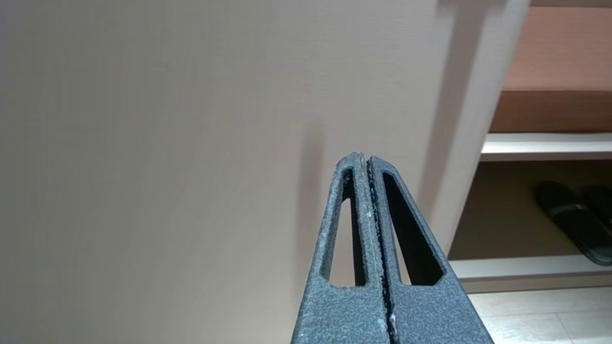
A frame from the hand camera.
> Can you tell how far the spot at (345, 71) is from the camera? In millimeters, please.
456 millimeters, roughly.
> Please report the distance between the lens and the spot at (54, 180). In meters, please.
It's about 0.53 meters away.
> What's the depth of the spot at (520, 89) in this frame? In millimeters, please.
Close to 652 millimeters.
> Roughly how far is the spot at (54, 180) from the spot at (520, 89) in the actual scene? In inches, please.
They're about 28 inches apart.
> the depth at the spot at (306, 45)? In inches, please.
I'd say 17 inches.
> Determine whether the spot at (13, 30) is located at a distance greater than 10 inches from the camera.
Yep.
